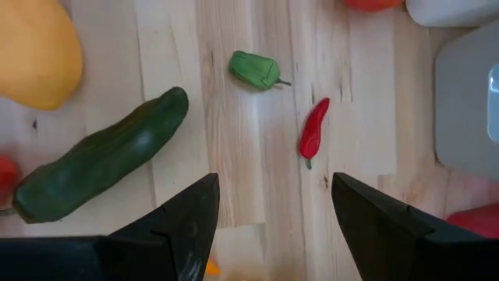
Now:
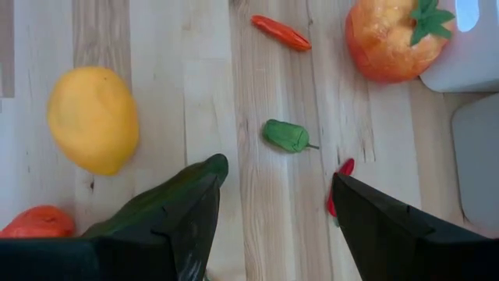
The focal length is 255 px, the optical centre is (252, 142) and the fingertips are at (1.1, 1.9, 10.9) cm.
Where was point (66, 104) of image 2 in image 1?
out of view
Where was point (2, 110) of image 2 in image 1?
out of view
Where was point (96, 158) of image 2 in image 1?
[27, 89]
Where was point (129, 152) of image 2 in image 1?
[72, 84]
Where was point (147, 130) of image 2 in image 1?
[95, 60]
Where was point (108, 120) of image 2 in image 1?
[37, 42]
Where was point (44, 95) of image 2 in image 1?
out of view
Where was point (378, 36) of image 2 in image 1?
out of view
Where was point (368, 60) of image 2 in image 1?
out of view
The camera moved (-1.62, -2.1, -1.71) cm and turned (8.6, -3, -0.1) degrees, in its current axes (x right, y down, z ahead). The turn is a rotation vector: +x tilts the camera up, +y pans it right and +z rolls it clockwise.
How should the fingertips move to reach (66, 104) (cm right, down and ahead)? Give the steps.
In image 1: out of view, so can't triangulate
Depth ~ 16.0 cm
Right of the camera = (x - centre x) * depth / focal length = (66 - 252) * 16.0 / 255 = -11.7 cm
Down from the camera = (y - centre y) * depth / focal length = (104 - 142) * 16.0 / 255 = -2.4 cm
Offset = (right, down, depth) - fingertips = (-11.7, -2.4, 16.0) - (1.1, 1.9, 10.9) = (-12.8, -4.3, 5.1) cm
Would the fingertips close on that exact spot? no
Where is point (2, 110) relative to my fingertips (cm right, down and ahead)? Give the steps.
In image 1: out of view, so can't triangulate
Depth ~ 20.1 cm
Right of the camera ~ -19.9 cm
Down from the camera ~ -2.5 cm
Offset = (right, down, depth) - fingertips = (-19.9, -2.5, 20.1) - (1.1, 1.9, 10.9) = (-21.0, -4.4, 9.2) cm
Would the fingertips close on that exact spot? no
